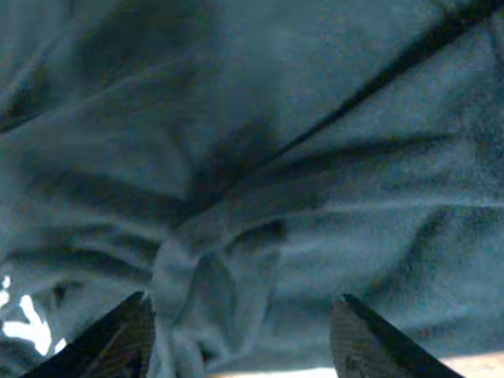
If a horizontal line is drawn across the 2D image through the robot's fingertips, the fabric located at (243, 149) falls above it.
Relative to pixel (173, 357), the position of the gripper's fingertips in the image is higher.
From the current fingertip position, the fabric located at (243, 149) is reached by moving 0.00 meters right, 0.02 meters up and 0.09 meters forward.
